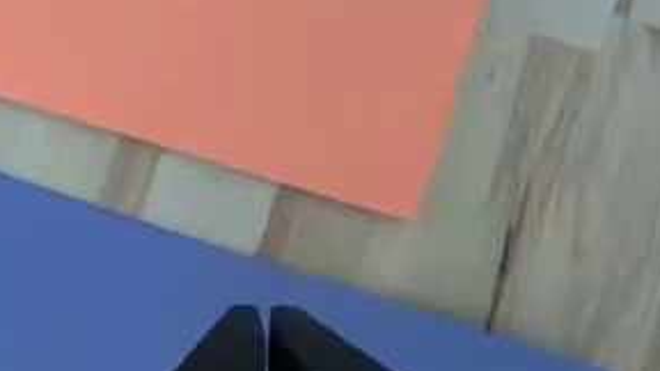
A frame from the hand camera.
Let me know the depth of the spot at pixel (647,248). Roughly is fine. Spell it out.
=> Twenty-six centimetres
Give an estimate of the distance between the spot at pixel (603,26) and the spot at pixel (92,14). Roughly is fine. Spell it out.
=> Eighteen centimetres
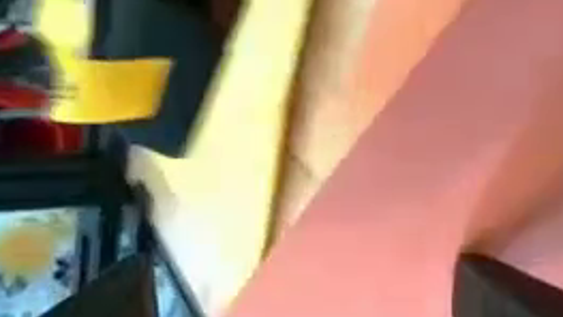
Let me know the depth of the spot at pixel (193,221). Roughly is fine. Spell it out.
=> Forty-one centimetres
Give an estimate of the distance between the spot at pixel (358,52) and the spot at pixel (170,35). Roughly is fine. Spell it out.
=> Eleven centimetres
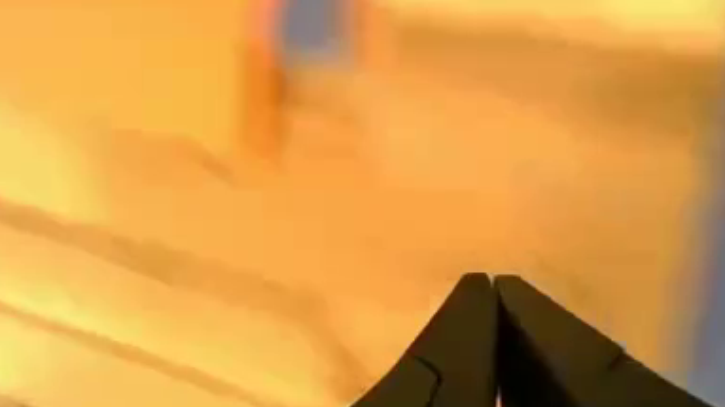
Let me know the depth of the spot at pixel (103,169). Roughly is fine. Spell it out.
=> Twenty-three centimetres
Give an estimate of the distance between the spot at pixel (565,161) and the spot at pixel (288,195). Roughly is fine. Spell it out.
=> Nine centimetres
